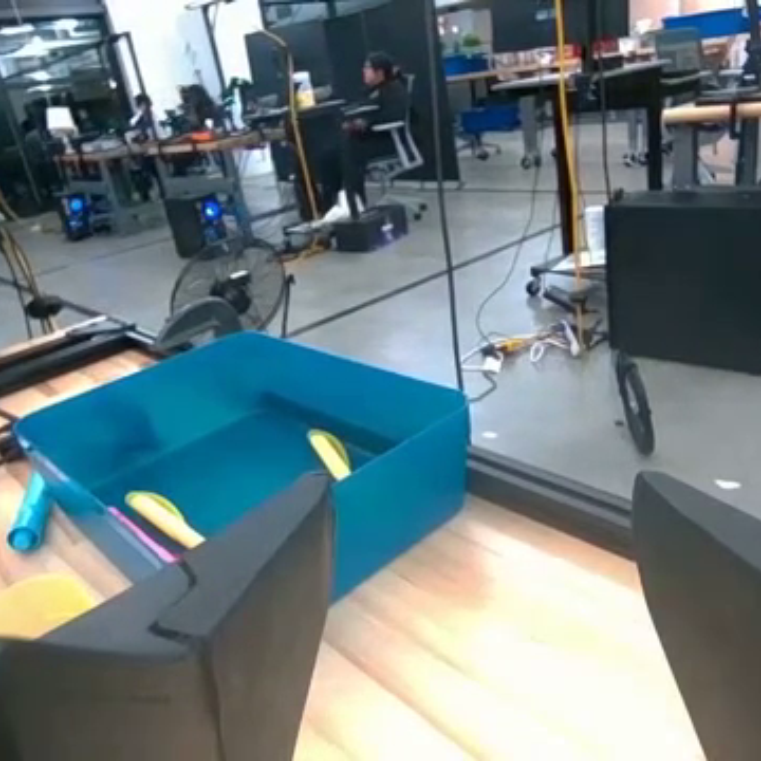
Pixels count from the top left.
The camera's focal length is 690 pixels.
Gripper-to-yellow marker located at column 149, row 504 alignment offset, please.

18.2 centimetres left, 16.4 centimetres down

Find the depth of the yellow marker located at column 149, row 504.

About 42.8 centimetres

